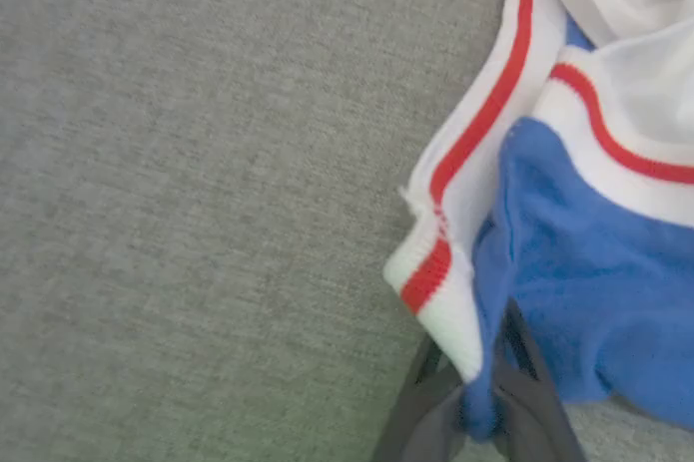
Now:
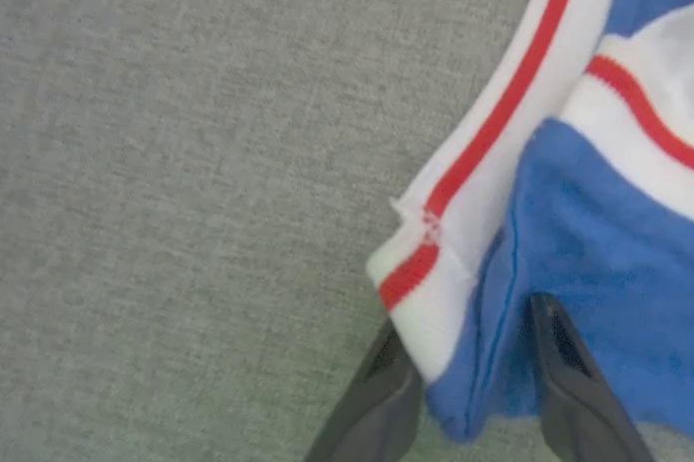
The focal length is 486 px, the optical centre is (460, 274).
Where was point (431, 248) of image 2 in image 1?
moved
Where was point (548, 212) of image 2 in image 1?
moved
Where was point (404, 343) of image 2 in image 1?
moved
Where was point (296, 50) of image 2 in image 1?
out of view
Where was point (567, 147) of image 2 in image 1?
moved
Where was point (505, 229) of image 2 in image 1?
moved
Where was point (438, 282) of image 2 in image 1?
moved
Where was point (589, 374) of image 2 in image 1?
on the gripper
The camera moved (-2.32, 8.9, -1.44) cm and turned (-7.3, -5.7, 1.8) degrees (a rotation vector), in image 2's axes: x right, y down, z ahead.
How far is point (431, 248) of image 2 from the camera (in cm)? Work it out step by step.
In image 1: it moved, so can't triangulate
Estimated depth ≈ 9.0 cm
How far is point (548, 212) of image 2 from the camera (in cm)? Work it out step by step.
In image 1: it moved, so can't triangulate
Estimated depth ≈ 10.0 cm
